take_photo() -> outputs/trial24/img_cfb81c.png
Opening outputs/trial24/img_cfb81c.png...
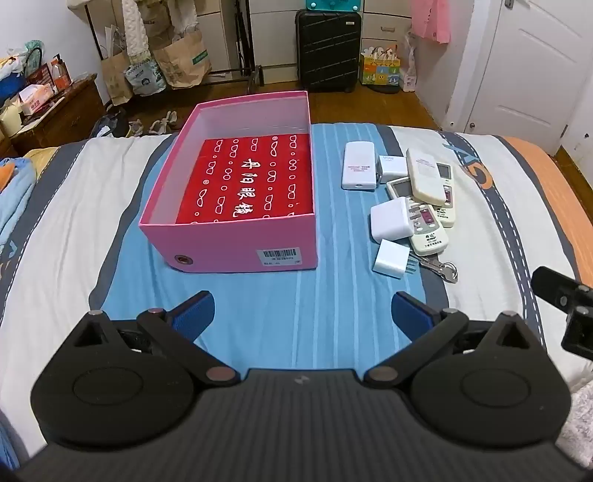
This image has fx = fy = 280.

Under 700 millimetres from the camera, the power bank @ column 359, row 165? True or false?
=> True.
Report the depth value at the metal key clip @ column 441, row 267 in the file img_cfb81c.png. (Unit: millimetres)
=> 340 millimetres.
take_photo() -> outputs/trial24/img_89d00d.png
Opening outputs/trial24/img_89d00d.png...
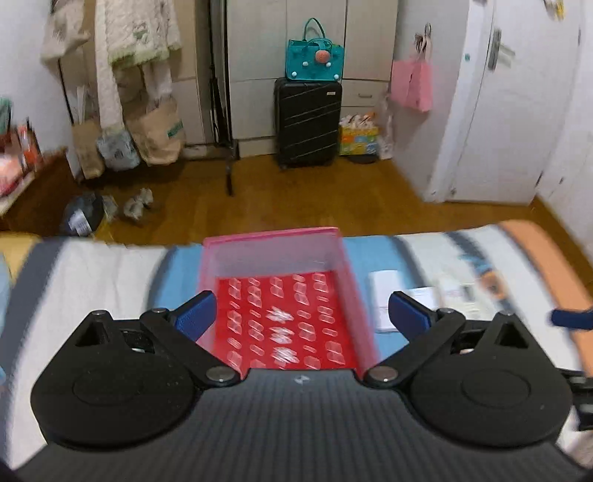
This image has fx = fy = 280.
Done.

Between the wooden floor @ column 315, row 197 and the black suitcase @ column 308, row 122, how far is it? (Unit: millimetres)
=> 420 millimetres.
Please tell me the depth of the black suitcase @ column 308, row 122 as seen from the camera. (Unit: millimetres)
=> 1458 millimetres.
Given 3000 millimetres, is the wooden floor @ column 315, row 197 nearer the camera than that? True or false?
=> True.
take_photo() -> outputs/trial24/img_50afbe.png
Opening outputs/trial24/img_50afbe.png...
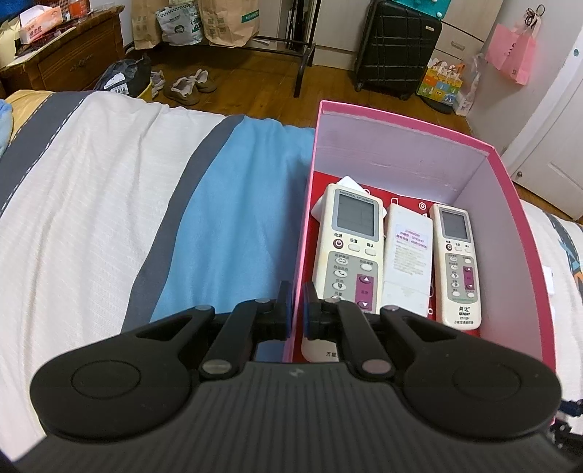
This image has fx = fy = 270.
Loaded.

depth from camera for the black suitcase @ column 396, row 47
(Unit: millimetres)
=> 1062 millimetres.
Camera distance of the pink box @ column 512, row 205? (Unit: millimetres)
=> 206 millimetres.
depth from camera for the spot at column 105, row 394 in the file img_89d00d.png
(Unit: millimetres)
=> 43 millimetres.
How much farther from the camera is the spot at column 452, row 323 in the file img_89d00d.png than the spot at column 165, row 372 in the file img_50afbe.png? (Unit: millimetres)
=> 24 millimetres.
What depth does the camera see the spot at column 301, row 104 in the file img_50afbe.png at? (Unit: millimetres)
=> 1147 millimetres.
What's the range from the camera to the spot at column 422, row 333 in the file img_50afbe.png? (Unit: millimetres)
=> 73 millimetres.
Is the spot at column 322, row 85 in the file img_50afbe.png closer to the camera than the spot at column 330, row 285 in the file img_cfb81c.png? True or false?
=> False.
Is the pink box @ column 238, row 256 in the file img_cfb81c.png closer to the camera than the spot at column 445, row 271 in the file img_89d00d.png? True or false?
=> True.
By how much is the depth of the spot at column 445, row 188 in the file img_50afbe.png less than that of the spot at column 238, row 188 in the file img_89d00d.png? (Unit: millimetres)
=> 1181 millimetres.
